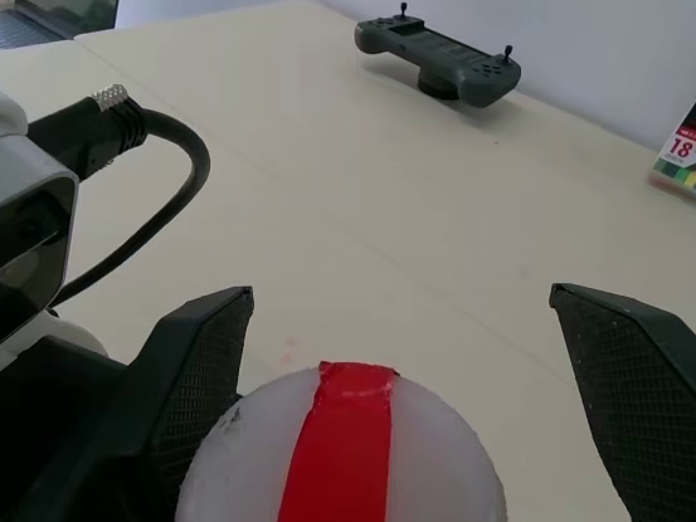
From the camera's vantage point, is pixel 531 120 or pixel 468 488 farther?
pixel 531 120

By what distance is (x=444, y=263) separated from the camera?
1.243 feet

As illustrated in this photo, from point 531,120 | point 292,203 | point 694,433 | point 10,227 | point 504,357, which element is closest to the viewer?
point 694,433

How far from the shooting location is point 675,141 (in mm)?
483

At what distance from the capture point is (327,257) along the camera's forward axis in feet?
1.213

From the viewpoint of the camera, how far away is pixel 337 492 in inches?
2.38

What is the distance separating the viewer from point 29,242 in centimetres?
9.2

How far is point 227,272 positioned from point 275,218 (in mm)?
70

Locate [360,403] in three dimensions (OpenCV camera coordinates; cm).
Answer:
(0.2, 2.1, 7.2)

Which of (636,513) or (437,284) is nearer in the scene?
(636,513)

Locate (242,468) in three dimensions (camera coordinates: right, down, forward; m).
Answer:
(-0.013, 0.026, 0.063)

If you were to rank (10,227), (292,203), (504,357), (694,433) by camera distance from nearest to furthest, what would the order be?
(694,433) → (10,227) → (504,357) → (292,203)

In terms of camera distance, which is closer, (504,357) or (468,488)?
(468,488)

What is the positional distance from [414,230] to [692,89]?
37.8 centimetres

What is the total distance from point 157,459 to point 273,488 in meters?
0.015

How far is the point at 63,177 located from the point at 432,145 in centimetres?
45.7

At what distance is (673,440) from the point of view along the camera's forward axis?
2.55 inches

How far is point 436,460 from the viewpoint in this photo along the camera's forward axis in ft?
0.216

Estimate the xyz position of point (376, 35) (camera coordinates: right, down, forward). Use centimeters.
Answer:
(3.6, -27.3, 59.6)

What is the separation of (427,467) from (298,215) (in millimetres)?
346

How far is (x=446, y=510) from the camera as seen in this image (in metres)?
0.062

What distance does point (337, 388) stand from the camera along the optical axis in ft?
0.245
